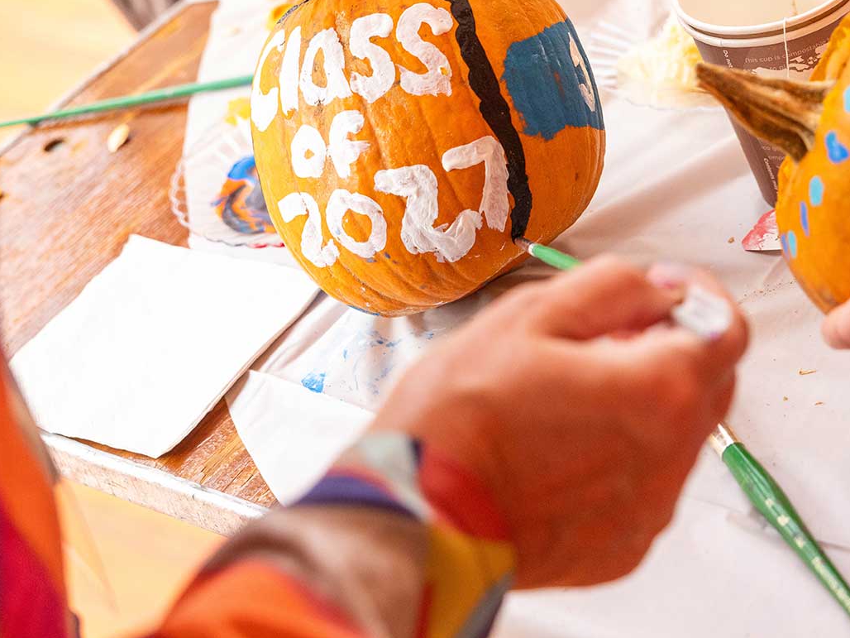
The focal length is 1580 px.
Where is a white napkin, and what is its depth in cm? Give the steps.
Location: (154, 344)
Edges: (30, 405), (300, 271)
Size in pixels = √((300 - 30)² + (405 - 271)²) = 301 px
Actual size ≈ 13.7 cm
Distance from the camera = focal length × actual size / size in pixels = 1580 × 13.7 / 301 = 71.9 cm
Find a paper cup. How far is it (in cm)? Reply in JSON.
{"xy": [770, 8], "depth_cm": 68.7}
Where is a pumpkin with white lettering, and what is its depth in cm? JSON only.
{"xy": [422, 120], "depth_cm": 63.2}
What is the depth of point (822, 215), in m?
0.54
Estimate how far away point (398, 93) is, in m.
0.63
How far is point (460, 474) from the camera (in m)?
0.43
